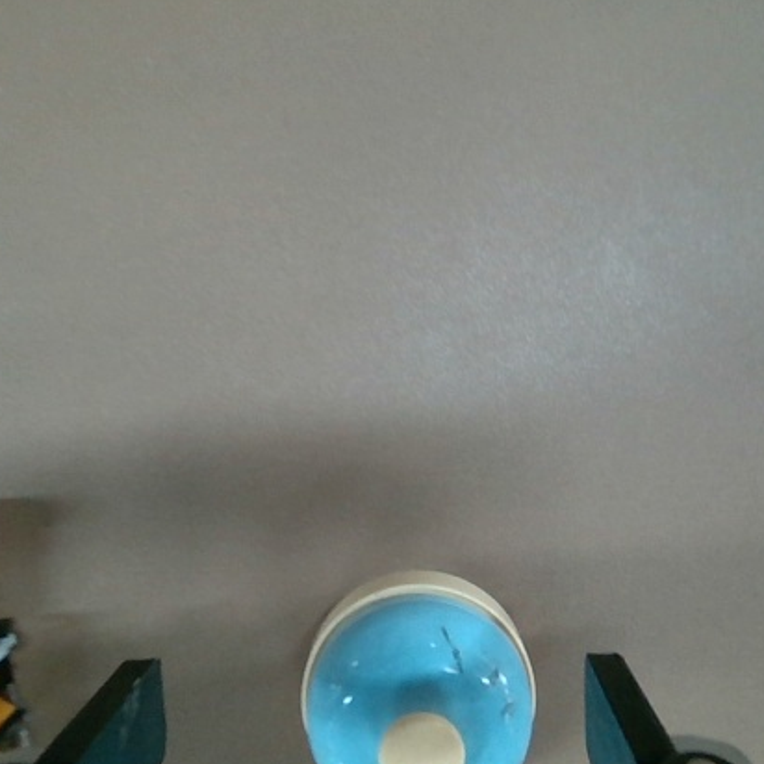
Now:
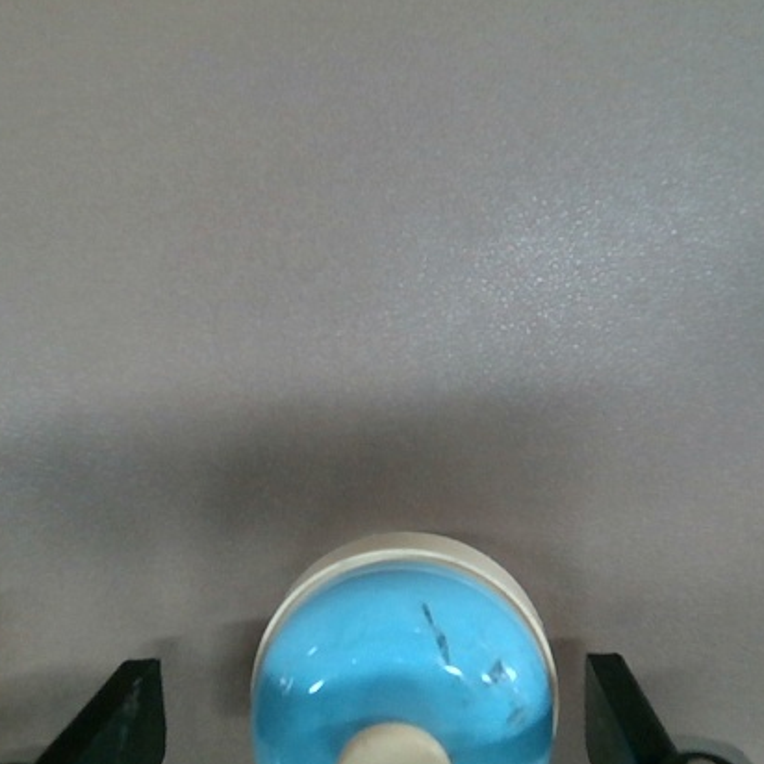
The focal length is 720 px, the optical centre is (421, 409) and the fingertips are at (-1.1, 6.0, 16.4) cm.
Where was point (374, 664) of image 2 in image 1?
[404, 672]
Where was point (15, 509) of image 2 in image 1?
[110, 541]
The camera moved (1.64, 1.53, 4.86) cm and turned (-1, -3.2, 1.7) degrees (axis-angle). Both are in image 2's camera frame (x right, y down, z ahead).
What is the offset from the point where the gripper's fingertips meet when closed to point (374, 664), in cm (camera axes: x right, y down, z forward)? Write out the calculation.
In image 1: (404, 672)
Lens distortion: small
Corrected for the turn = (404, 672) rotated by (1, 3.2, -1.7) degrees = (452, 658)
Disparity in x = 452 − 374 = 78 px
Pixels from centre = 452 − 421 = 31 px
Depth = (focal length × move right − pixels from centre × move ahead) / disparity = (720 × 1.64 − 31 × 4.86) / 78 = (1180.8 − 150.66) / 78 = 1030.14 / 78 = 13.2 cm
Right of the camera = (x − centre x) × depth / focal length = (374 − 421) × 13.2 / 720 = -0.9 cm
Down from the camera = (y − centre y) × depth / focal length = (664 − 409) × 13.2 / 720 = 4.7 cm
Offset = (right, down, depth) − fingertips = (-0.9, 4.7, 13.2) − (-1.1, 6.0, 16.4) = (0.2, -1.3, -3.2) cm
Between the fingers? maybe
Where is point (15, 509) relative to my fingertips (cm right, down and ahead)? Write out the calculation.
In image 1: (110, 541)
Lens distortion: small
Corrected for the turn = (110, 541) rotated by (1, 3.2, -1.7) degrees = (161, 534)
Disparity in x = 161 − 15 = 146 px
Pixels from centre = 161 − 421 = -260 px
Depth = (focal length × move right − pixels from centre × move ahead) / disparity = (720 × 1.64 − (-260) × 4.86) / 146 = (1180.8 − (-1263.6)) / 146 = 2444.4 / 146 = 16.7 cm
Right of the camera = (x − centre x) × depth / focal length = (15 − 421) × 16.7 / 720 = -9.4 cm
Down from the camera = (y − centre y) × depth / focal length = (509 − 409) × 16.7 / 720 = 2.3 cm
Offset = (right, down, depth) − fingertips = (-9.4, 2.3, 16.7) − (-1.1, 6.0, 16.4) = (-8.3, -3.7, 0.3) cm
Between the fingers? no
